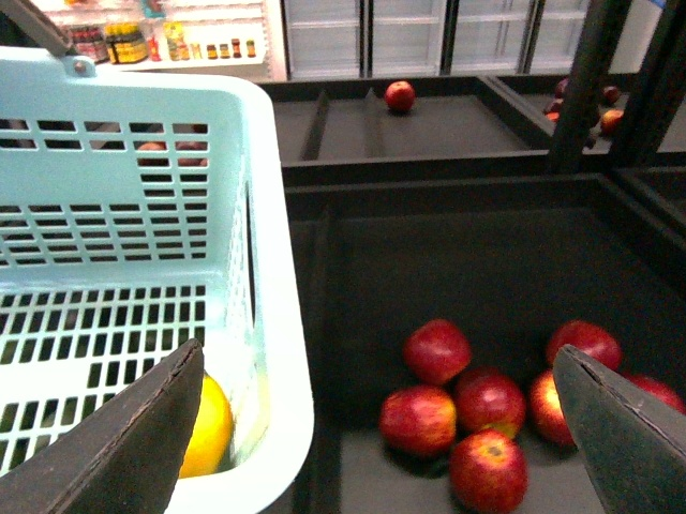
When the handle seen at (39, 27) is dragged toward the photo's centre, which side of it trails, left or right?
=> left
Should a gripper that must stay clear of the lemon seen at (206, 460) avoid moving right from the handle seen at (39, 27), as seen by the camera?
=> yes
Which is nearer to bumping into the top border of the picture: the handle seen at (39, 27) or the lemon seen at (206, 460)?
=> the handle
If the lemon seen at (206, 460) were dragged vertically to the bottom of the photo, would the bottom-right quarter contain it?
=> no
